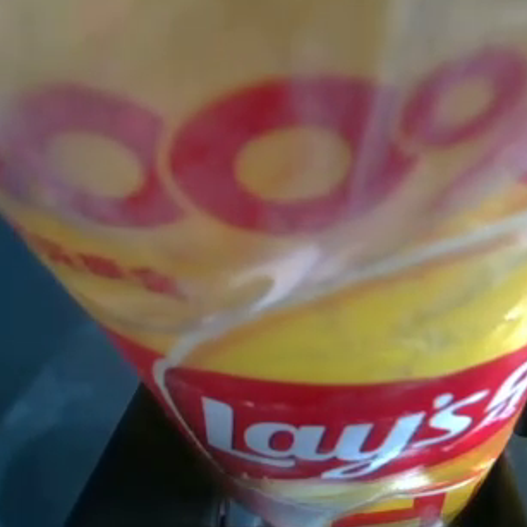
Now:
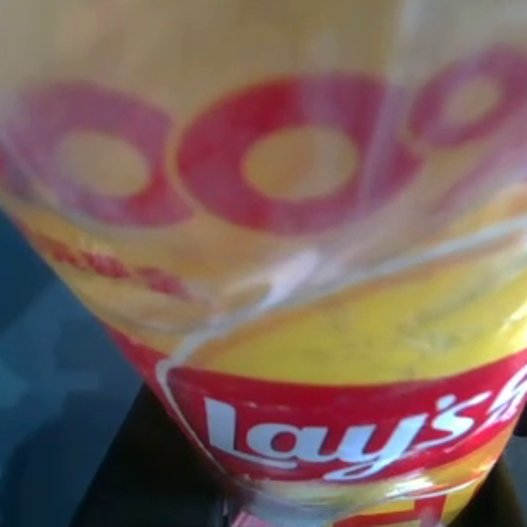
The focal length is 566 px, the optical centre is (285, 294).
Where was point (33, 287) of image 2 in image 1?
[28, 369]
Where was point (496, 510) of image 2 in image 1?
on the gripper
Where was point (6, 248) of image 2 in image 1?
out of view
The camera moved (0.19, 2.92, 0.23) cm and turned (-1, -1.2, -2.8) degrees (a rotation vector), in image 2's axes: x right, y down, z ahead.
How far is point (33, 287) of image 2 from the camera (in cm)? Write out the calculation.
Match in image 1: (28, 369)
Lens distortion: small
Without the rotation = (28, 369) rotated by (1, 1.2, 2.8) degrees = (40, 346)
Disparity in y = 346 - 287 = 59 px
Pixels from centre = 346 - 294 = 52 px
Depth = (focal length × move down - pixels from centre × move ahead) / disparity = (566 × 2.92 - 52 × 0.23) / 59 = (1652.72 - 11.96) / 59 = 1640.76 / 59 = 27.8 cm
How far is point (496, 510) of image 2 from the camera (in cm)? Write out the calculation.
Match in image 1: it moves with the camera, so can't triangulate
Depth ≈ 7.5 cm
